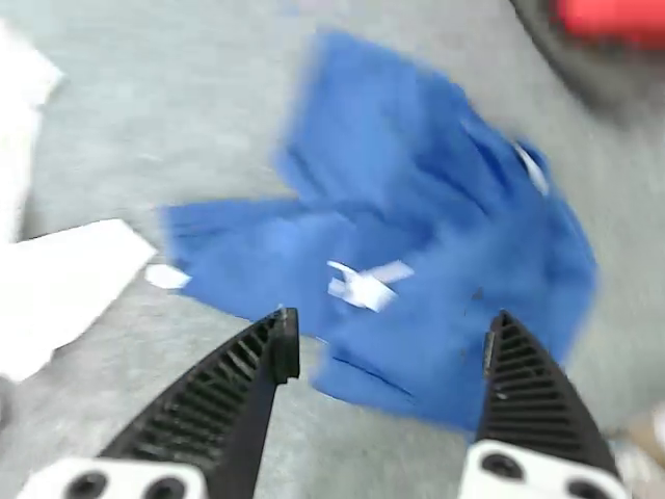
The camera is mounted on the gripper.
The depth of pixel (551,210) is 30.7cm.
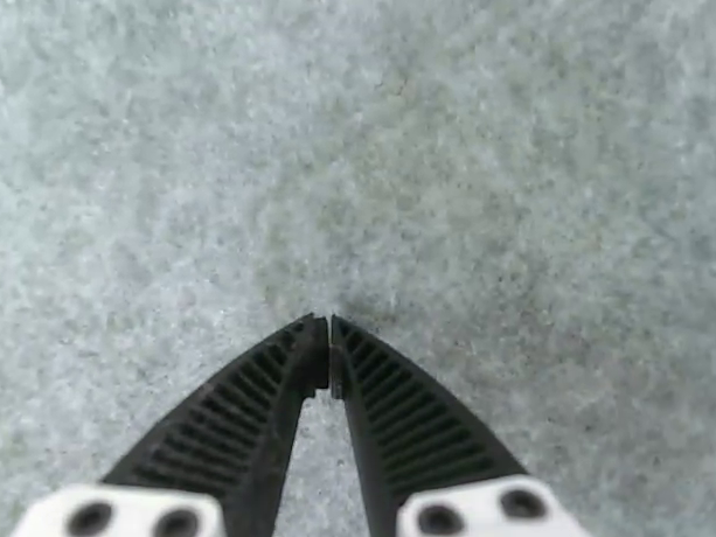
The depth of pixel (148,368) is 13.1cm.
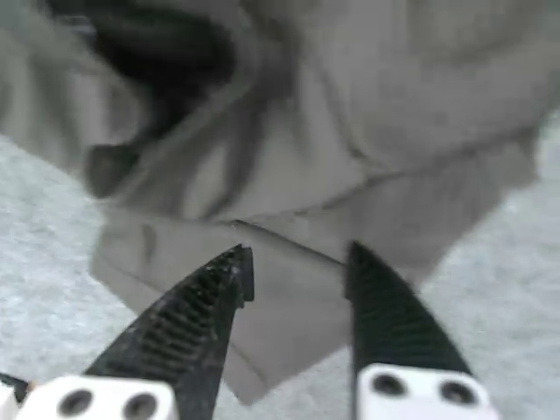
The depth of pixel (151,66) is 12.9cm.
